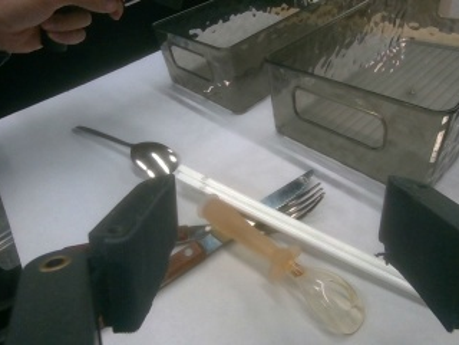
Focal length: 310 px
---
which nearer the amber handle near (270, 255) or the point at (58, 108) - the amber handle near (270, 255)
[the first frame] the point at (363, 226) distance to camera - 213 millimeters
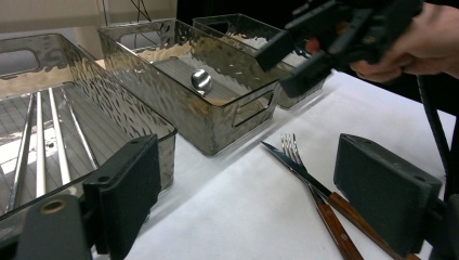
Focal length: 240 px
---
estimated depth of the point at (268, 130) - 353 millimeters
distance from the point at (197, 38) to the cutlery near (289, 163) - 292 millimeters
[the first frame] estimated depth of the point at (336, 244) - 199 millimeters
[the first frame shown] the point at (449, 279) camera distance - 70 millimeters
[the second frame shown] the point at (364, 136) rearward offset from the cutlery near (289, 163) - 84 millimeters
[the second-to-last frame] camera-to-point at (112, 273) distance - 68 millimeters
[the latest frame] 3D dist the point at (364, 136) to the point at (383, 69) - 191 millimeters
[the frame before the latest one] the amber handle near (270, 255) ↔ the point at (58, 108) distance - 396 millimeters
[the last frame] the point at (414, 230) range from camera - 63 millimeters
